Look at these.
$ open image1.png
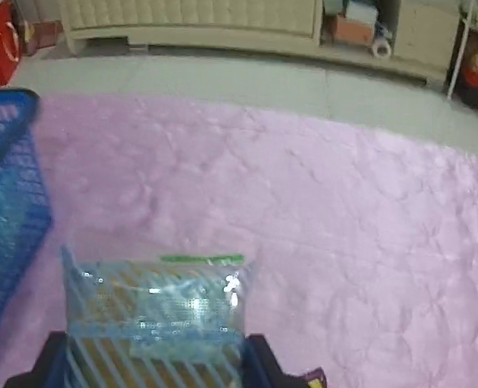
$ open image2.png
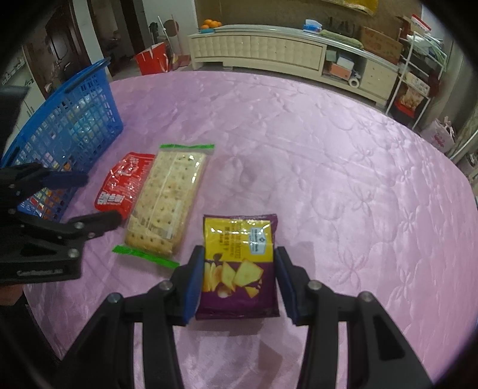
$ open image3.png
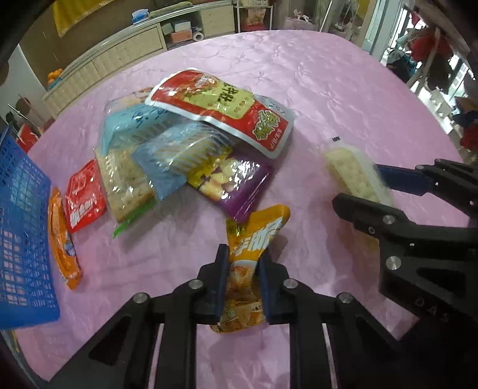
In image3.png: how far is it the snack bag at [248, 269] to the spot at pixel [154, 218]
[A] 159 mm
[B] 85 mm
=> B
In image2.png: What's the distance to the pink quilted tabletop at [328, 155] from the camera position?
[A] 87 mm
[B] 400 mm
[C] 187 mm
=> C
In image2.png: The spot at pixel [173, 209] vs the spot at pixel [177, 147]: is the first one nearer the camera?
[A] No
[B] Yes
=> B
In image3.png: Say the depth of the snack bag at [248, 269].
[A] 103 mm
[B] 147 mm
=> A
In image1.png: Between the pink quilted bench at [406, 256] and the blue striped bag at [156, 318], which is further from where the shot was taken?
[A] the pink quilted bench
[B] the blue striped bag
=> A
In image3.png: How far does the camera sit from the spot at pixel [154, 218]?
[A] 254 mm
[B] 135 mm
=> B
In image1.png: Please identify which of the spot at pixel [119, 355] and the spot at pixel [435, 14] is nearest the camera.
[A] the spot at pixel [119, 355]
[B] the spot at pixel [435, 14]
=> A
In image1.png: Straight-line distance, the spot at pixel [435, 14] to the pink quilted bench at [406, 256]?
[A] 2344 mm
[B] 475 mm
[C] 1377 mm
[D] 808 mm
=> C
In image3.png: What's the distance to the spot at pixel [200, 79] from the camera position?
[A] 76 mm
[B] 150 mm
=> B
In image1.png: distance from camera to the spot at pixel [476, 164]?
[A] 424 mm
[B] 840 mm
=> A
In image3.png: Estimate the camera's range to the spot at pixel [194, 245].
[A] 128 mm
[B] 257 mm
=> A
